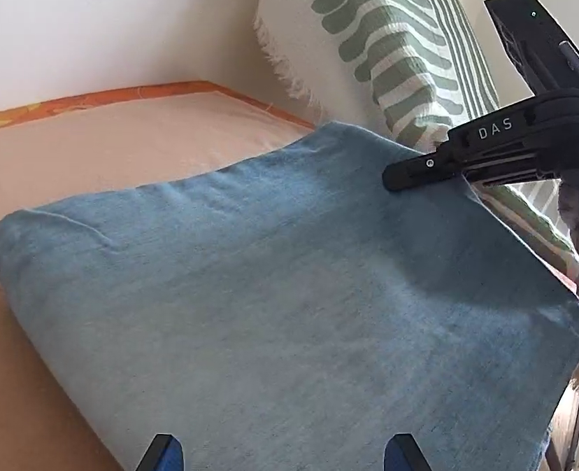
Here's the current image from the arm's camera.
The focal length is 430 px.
camera to the point at [187, 89] distance pls
(Unit: inches) A rough figure will do. Answer in a sentence. From the lens, the point at [187, 89] is about 25 inches away.
In three-dimensional space, how far apart are the point at [533, 57] and the point at [366, 366]? (Unit: inches) A rough figure will do. Answer in a sentence. Between the point at [533, 57] and the point at [366, 366], the distance is 7 inches.
Range to the point at [162, 14]? (Unit: inches) A rough figure will do. Answer in a sentence. Judging by eye, the point at [162, 14] is 23 inches from the camera.
In three-dimensional space, how far apart are the point at [117, 234] and the point at [162, 14]? (Unit: inches) A rough figure will do. Answer in a sentence. The actual distance between the point at [117, 234] and the point at [162, 14] is close to 21 inches.
how about the point at [366, 366], is it farther than 4 inches from the camera Yes.
